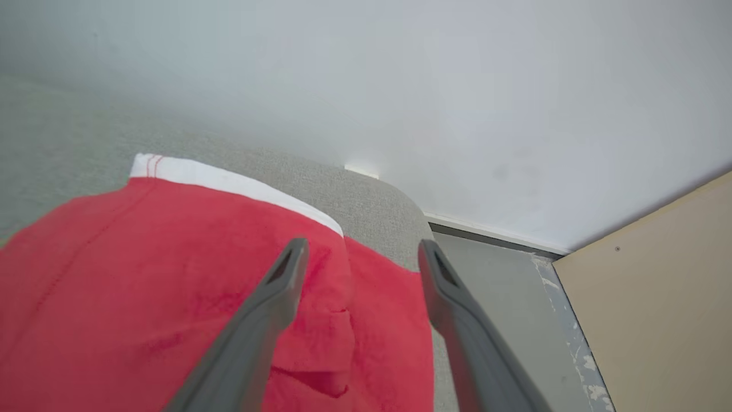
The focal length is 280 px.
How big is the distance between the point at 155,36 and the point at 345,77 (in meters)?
0.257

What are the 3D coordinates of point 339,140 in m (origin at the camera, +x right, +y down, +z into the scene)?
(-0.047, -0.123, 0.538)

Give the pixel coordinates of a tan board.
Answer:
[657,297]

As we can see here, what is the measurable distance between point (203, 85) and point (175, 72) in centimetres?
3.9

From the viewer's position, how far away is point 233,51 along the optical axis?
386 mm

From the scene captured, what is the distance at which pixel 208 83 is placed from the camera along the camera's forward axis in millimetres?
423

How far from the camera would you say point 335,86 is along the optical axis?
0.438 metres

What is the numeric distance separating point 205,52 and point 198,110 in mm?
108

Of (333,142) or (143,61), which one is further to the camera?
(333,142)

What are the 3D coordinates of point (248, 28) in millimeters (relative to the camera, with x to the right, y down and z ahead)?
(-150, -229, 361)

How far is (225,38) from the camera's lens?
0.371 meters

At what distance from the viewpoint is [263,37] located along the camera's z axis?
37.2cm

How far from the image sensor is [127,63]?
386mm

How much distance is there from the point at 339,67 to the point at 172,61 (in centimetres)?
23.6

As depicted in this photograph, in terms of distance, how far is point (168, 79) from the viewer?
0.412m

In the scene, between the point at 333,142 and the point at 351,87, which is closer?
the point at 351,87

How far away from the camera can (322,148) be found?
0.557 metres
